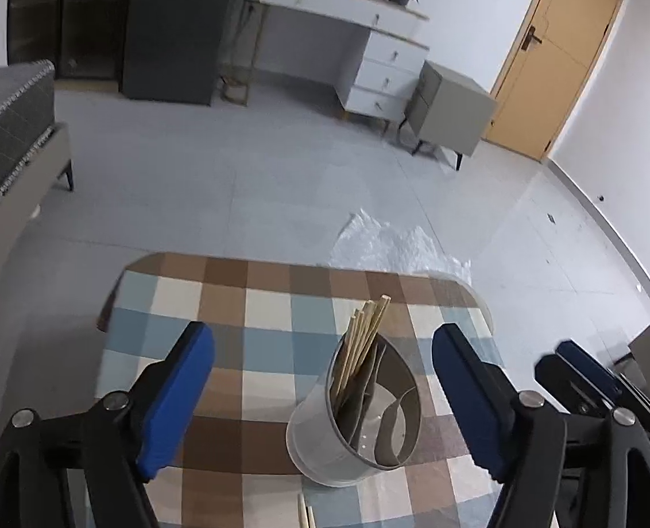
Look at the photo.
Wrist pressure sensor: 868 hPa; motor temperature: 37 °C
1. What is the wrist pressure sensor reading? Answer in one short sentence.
The wrist pressure sensor reads 868 hPa.
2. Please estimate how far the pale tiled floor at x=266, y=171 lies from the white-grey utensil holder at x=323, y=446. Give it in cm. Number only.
121.7
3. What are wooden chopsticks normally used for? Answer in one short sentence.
They are used for picking up and eating food.
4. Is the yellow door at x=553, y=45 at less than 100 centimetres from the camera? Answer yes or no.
no
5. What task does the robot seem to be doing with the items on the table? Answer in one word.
Sorting
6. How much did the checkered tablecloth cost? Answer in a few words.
Can't tell from the photo.
